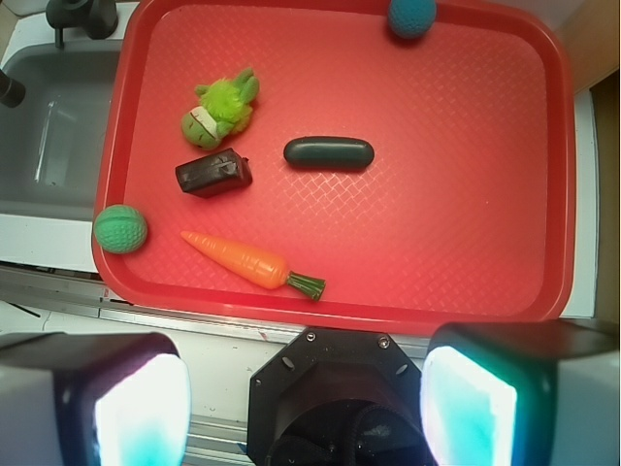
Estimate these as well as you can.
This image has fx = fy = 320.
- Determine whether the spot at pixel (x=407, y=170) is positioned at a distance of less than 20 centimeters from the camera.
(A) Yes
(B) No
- (B) No
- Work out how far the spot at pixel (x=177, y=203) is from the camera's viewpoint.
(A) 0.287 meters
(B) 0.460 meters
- (A) 0.287 meters
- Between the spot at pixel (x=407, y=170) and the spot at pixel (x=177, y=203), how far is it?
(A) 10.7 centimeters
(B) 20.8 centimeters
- (B) 20.8 centimeters
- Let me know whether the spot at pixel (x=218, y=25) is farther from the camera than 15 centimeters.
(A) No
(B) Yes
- (B) Yes
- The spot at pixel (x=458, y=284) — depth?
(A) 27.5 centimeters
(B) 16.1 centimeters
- (A) 27.5 centimeters
